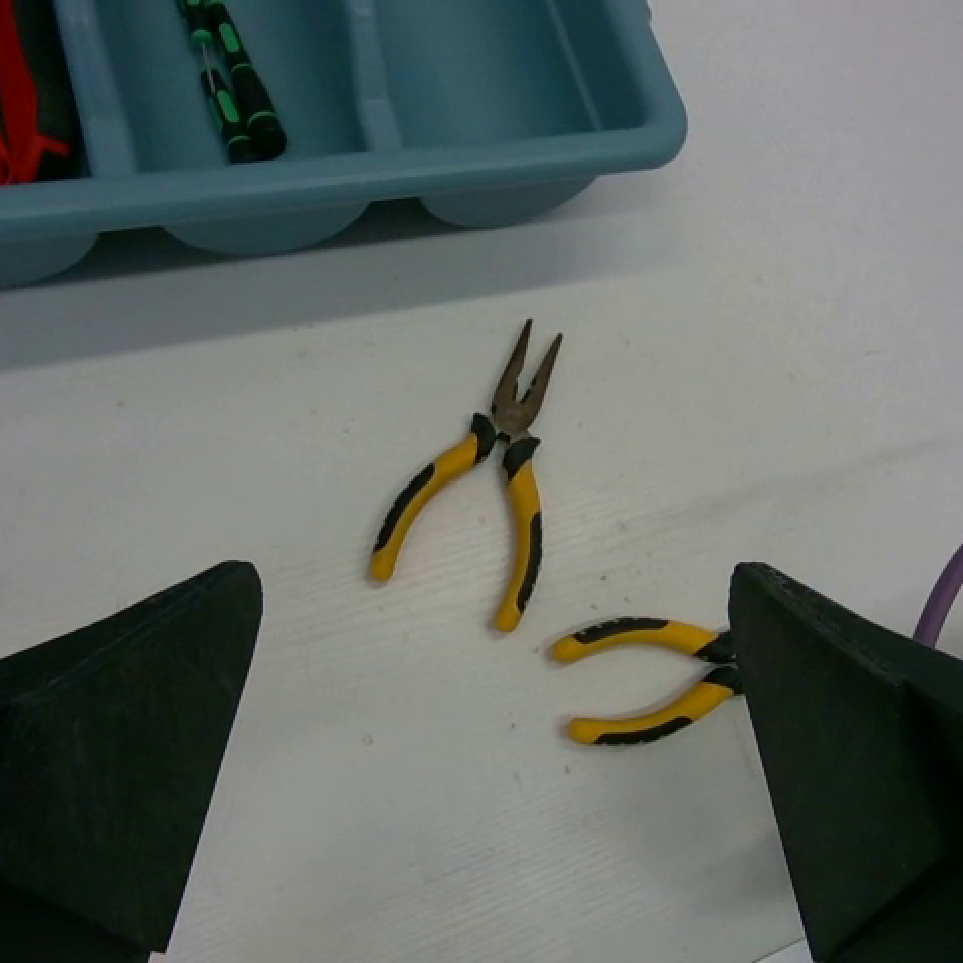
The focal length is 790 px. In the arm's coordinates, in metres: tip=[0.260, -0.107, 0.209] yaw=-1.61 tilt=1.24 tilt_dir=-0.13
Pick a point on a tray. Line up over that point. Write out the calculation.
Tray: pixel (480, 109)
Going straight down, the gripper lands at: (394, 688)
Error right in the picture ~ 0.031 m
Error up in the picture ~ 0.311 m
Picture right, in the arm's axes = (cos(yaw), sin(yaw)) = (cos(-1.61), sin(-1.61)) = (-0.039, -0.999)
Picture up, in the arm's axes = (-sin(yaw), cos(yaw)) = (0.999, -0.039)
Move = error right * picture right + error up * picture up = 0.031 * (-0.039, -0.999) + 0.311 * (0.999, -0.039) = (0.309, -0.043) m
Goal = tip + move = (0.260, -0.107) + (0.309, -0.043) = (0.569, -0.150) m
Length of the move = sqrt(0.309**2 + (-0.043)**2) = 0.312 m
Lined up before the move (within 0.02 m)? 0.312 >= 0.02, so no
